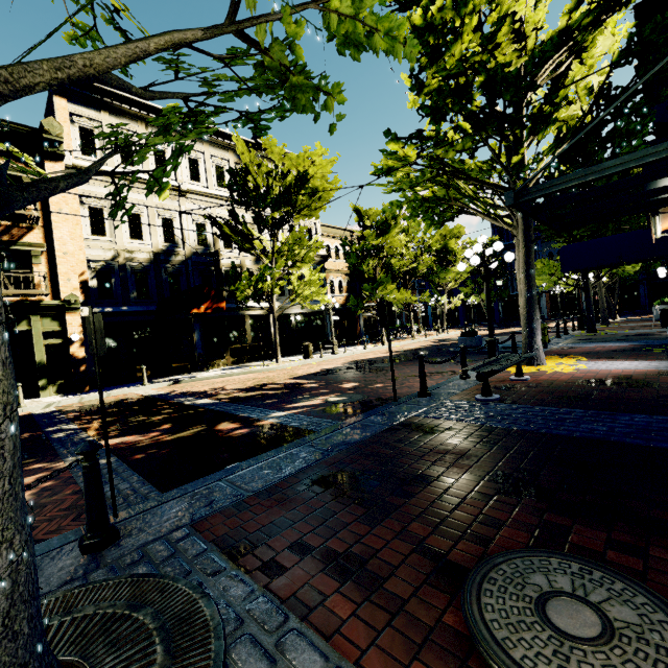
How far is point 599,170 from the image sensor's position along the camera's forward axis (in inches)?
125

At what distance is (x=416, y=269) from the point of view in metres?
29.4

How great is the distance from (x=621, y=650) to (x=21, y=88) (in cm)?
374

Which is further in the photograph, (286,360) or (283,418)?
(286,360)

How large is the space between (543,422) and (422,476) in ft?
7.61

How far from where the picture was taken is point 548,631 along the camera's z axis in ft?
5.34

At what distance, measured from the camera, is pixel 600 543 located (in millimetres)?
2254

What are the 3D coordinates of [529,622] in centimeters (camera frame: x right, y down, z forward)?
(99, 146, 169)

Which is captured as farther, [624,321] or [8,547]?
[624,321]

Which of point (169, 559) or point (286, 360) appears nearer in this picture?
point (169, 559)

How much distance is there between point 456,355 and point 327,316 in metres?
17.9

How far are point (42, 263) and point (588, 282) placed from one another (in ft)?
81.3

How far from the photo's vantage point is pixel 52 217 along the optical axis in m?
14.1

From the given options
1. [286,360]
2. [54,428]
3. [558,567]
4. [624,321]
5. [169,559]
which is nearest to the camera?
[558,567]

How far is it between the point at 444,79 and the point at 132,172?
5.68 metres

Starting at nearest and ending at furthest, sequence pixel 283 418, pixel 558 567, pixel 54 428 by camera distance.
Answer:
pixel 558 567
pixel 283 418
pixel 54 428

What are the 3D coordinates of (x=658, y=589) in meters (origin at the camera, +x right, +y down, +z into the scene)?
(1.81, 1.42, 1.86)

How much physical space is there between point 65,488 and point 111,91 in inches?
757

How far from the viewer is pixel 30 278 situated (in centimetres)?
1261

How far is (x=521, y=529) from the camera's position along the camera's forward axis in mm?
2484

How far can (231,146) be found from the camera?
68.6ft

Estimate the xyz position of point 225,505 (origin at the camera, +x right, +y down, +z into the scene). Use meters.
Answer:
(-1.06, 1.68, 3.26)

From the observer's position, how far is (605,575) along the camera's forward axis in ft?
6.31
